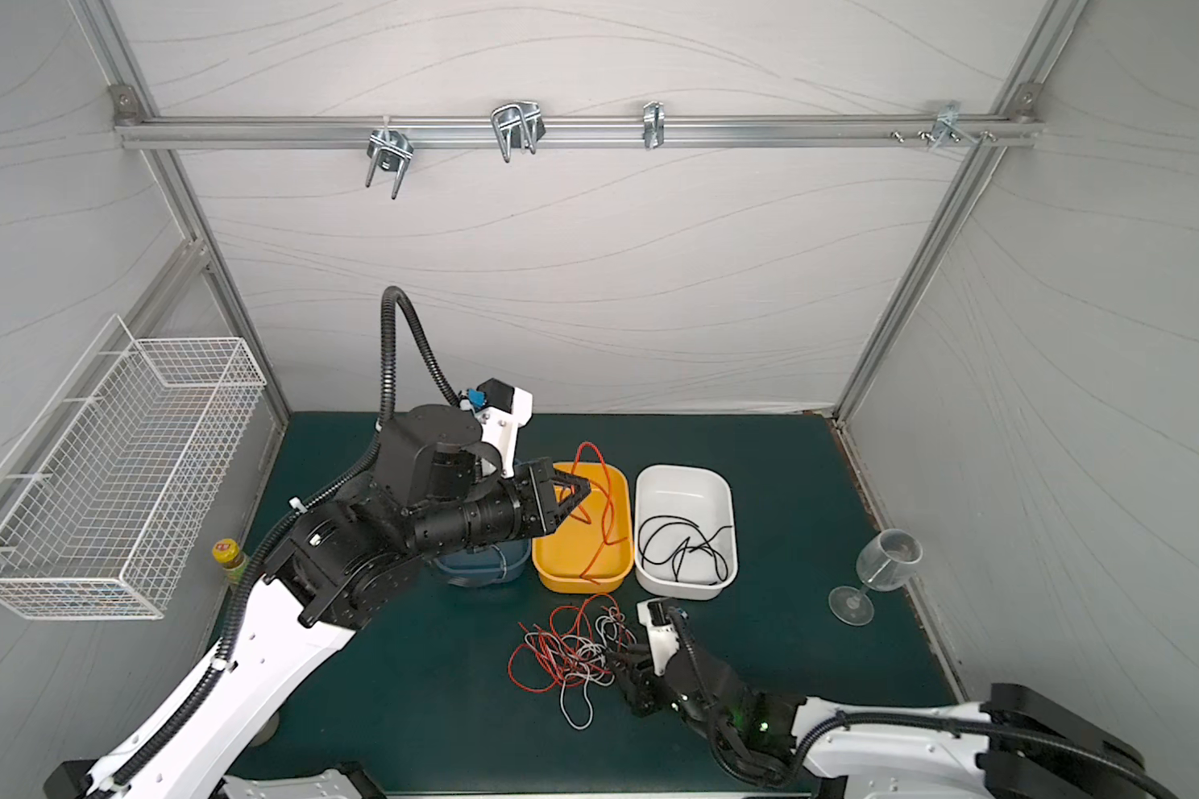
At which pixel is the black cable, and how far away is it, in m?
(713, 551), 1.023 m
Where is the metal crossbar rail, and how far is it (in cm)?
(370, 133), 78.7 cm
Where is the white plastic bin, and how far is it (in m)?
(686, 528), 1.067 m
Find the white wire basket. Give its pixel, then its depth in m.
(90, 512), 0.685 m
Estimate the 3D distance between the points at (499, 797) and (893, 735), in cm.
49.3
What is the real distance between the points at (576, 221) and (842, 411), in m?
0.720
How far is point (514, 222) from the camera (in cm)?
94.1
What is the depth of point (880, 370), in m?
1.151
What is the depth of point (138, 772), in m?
0.374
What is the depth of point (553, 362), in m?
1.161
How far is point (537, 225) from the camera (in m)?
0.940
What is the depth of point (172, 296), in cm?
85.3
